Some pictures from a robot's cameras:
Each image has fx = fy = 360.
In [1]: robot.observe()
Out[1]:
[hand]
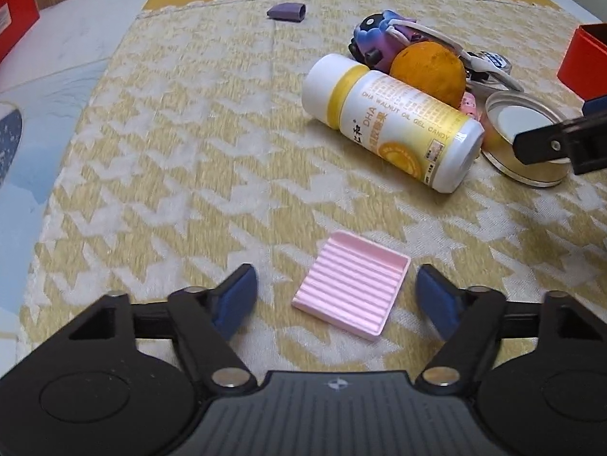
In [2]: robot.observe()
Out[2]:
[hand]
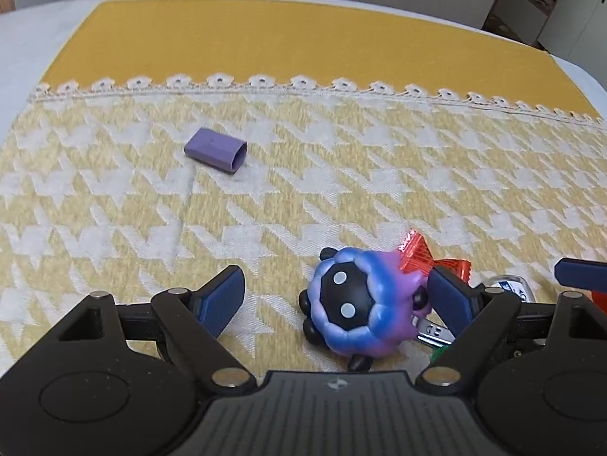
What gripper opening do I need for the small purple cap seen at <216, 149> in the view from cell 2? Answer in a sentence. The true width of the small purple cap seen at <216, 149> in the view from cell 2 is 22mm.
